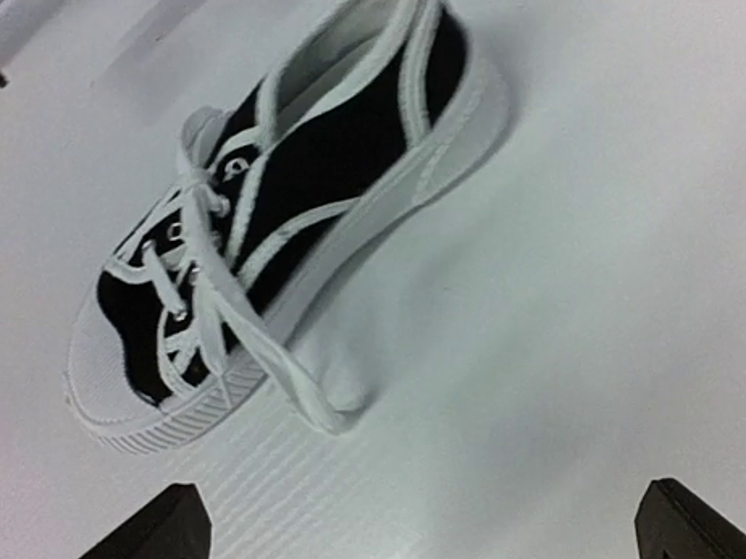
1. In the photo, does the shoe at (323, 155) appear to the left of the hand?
Yes.
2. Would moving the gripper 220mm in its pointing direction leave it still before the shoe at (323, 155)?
No.
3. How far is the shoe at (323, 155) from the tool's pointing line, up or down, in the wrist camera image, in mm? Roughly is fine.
up by 30
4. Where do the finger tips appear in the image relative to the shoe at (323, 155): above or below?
Below.
